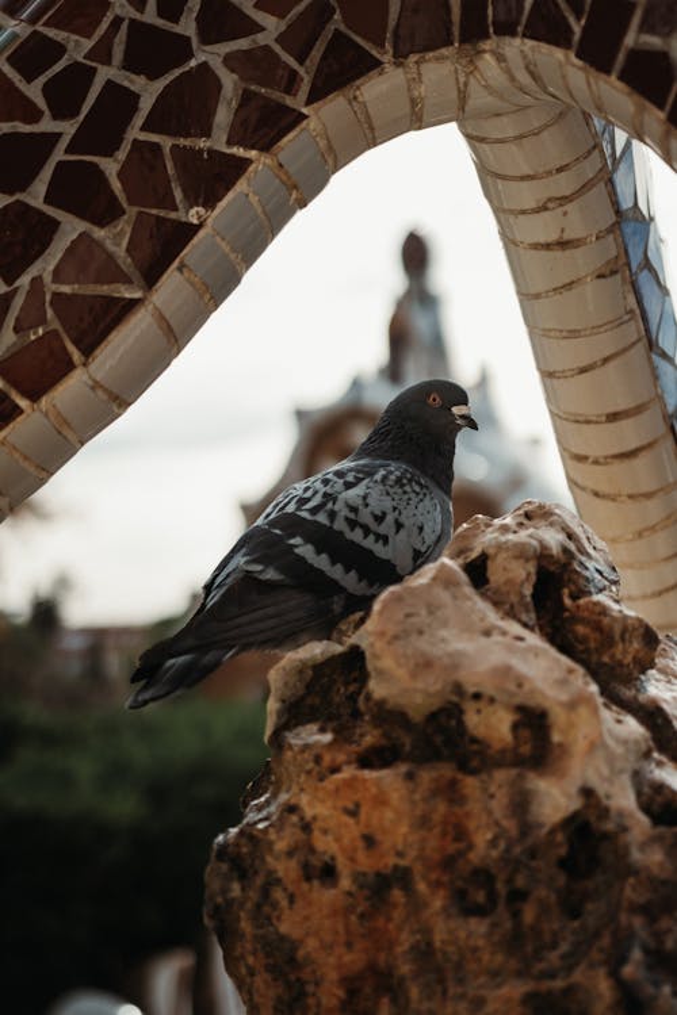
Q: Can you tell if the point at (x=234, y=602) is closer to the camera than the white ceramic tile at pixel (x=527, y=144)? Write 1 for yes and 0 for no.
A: 1
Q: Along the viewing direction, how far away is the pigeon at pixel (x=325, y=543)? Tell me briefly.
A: Looks like 4.7 ft.
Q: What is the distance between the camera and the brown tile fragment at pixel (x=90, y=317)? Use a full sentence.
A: The brown tile fragment at pixel (x=90, y=317) sits about 5.1 ft away.
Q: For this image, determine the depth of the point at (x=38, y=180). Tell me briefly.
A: The camera is 5.1 ft from the point at (x=38, y=180).
